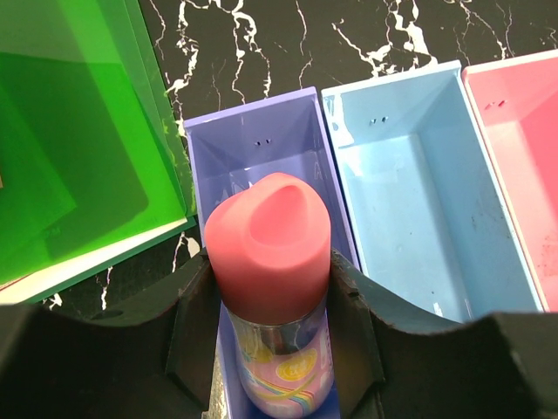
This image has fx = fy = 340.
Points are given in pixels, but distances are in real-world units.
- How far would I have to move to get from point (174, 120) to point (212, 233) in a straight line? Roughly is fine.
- approx. 19 cm
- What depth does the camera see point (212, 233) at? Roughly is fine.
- approx. 11 cm
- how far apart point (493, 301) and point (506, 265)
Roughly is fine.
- approx. 3 cm
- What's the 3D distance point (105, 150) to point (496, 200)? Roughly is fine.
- approx. 27 cm
